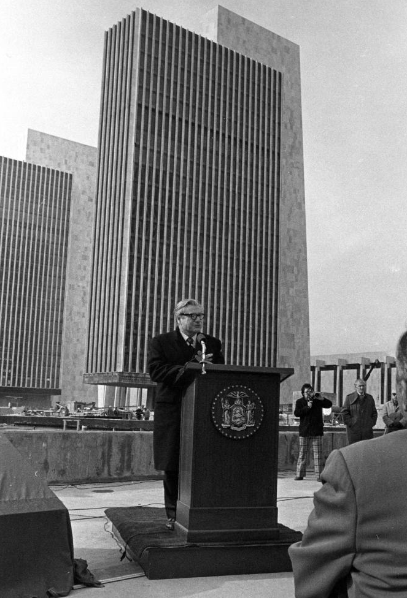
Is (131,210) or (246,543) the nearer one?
(246,543)

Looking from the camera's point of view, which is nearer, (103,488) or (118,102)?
(103,488)

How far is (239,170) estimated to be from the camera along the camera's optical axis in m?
77.1

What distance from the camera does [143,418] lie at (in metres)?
41.6

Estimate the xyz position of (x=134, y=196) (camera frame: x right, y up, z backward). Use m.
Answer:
(-7.55, 11.30, -68.86)

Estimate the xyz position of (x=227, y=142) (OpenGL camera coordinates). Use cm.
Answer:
(292, 1909, -7618)

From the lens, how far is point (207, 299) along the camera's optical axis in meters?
74.0

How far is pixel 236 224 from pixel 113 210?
49.7 ft

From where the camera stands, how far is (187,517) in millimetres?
4240

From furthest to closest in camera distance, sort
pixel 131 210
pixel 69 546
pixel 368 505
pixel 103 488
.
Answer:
1. pixel 131 210
2. pixel 103 488
3. pixel 69 546
4. pixel 368 505

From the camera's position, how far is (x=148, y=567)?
4003 millimetres

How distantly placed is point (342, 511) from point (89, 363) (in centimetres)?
7121

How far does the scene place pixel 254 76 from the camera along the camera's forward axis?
77363mm

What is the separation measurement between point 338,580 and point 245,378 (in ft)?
10.1

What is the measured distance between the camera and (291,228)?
7863cm

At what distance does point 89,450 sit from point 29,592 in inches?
215

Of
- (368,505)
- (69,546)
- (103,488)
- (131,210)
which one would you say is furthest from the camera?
(131,210)

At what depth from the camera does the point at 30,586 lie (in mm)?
3577

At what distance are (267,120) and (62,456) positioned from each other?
244 ft

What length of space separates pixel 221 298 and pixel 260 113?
2374 cm

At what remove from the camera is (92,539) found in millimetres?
5256

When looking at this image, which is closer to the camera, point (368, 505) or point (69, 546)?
point (368, 505)

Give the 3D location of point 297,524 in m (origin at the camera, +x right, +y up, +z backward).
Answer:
(0.93, -2.23, -6.21)
